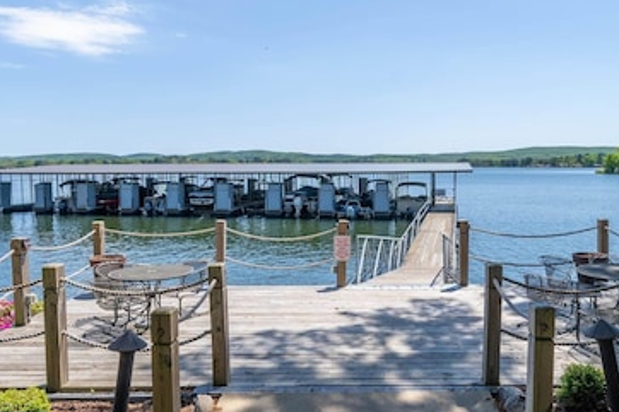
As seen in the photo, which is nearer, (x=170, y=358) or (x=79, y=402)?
(x=170, y=358)

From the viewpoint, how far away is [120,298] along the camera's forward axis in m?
6.59

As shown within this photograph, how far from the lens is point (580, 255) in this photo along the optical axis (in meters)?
7.43

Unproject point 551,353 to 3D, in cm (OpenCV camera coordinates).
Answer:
(153, 93, 327)

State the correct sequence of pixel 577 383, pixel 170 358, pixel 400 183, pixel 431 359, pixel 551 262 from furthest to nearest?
pixel 400 183, pixel 551 262, pixel 431 359, pixel 577 383, pixel 170 358

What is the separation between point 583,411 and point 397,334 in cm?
232

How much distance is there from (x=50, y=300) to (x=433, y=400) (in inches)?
127

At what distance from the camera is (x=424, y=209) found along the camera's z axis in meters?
32.6

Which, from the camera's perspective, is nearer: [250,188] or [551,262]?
[551,262]

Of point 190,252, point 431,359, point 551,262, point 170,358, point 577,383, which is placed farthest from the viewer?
point 190,252

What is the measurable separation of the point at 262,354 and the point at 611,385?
10.5 ft

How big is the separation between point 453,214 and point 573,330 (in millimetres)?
24356

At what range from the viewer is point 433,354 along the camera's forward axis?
530 cm

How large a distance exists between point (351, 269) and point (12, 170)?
3145 centimetres

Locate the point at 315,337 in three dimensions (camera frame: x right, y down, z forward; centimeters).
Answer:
(8, 145, 597)

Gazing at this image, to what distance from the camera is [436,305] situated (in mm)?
7261

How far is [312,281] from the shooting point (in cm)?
1898

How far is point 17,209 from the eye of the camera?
42.5 metres

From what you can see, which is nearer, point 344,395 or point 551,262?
point 344,395

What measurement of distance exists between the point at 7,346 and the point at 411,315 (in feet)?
15.1

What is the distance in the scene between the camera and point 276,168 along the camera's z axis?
3950 centimetres

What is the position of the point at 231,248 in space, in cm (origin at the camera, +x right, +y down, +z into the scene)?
(-363, 204, 2605)

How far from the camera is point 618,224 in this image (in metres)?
32.6
